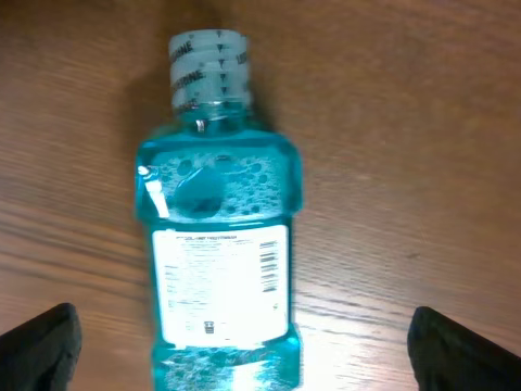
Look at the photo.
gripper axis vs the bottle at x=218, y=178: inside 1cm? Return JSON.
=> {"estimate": false}
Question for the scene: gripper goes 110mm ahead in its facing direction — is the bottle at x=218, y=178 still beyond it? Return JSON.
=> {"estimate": false}
